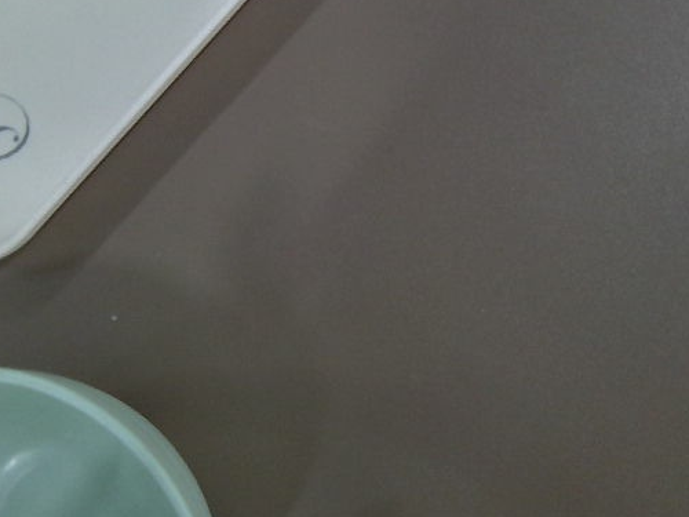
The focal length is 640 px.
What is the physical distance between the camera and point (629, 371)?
8.28 inches

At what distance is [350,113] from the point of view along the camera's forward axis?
0.218m

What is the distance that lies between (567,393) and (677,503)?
0.156ft

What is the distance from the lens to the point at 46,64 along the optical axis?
22.4cm

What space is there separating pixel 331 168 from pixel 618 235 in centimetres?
9.7

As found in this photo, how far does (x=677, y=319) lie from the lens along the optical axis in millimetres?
210

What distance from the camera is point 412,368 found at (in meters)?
0.215

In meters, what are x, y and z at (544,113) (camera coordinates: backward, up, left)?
(-0.214, 0.048, -0.067)

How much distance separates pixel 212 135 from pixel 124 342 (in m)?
0.079

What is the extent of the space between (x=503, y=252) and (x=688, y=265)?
2.30 inches

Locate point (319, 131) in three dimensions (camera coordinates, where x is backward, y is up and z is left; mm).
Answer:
(-218, 44, 9)

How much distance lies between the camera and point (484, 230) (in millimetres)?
214

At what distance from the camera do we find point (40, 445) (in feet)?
0.688

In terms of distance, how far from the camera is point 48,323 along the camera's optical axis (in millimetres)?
223

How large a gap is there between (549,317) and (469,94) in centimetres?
7.9

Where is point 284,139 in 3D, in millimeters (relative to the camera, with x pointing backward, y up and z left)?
(-219, 41, 21)

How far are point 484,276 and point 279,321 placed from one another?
0.232ft

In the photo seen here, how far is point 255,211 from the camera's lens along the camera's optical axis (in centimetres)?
21.9
